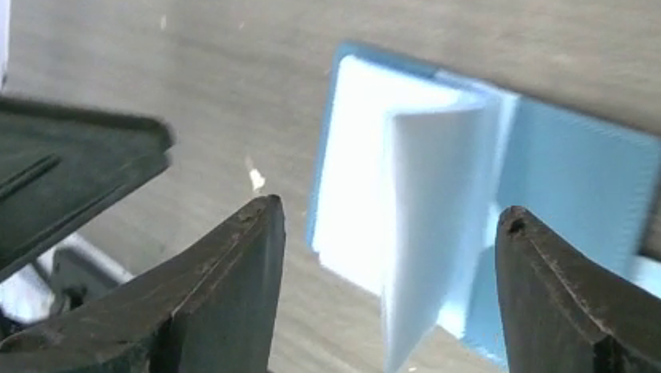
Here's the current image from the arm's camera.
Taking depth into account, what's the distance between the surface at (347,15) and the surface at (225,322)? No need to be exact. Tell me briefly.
Approximately 233 millimetres.
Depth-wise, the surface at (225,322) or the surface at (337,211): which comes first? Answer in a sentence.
That's the surface at (225,322).
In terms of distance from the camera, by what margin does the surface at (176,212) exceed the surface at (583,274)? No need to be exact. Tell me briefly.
331 millimetres behind.
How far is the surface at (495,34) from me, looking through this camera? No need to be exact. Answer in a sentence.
That's 261 millimetres.
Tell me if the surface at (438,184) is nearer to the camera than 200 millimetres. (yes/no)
No
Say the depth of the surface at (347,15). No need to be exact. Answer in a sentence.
That's 315 millimetres.
